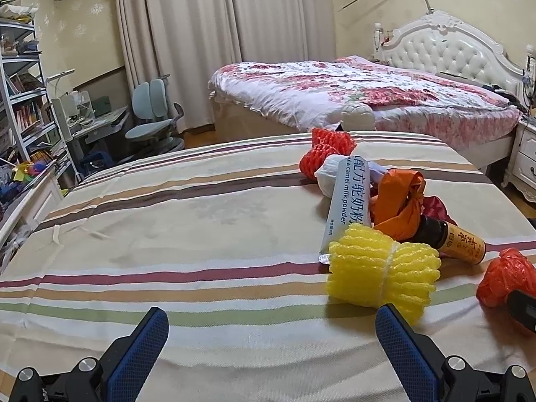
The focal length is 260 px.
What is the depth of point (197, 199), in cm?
29.6
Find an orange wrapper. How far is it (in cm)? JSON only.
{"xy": [395, 202], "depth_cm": 17.0}
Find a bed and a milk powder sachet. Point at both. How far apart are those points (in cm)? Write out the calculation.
Bed: pixel (351, 90), depth ~ 71.9 cm
Milk powder sachet: pixel (345, 204), depth ~ 19.4 cm
Offset across the image ~ 50.4 cm
Depth offset = 71.9 - 19.4 = 52.5 cm
Distance = sqrt(offset across the image**2 + depth offset**2) = sqrt(50.4**2 + 52.5**2) = 72.8 cm
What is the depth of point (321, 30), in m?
2.35
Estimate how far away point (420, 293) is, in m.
0.12
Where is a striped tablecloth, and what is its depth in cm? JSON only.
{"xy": [183, 242], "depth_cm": 23.7}
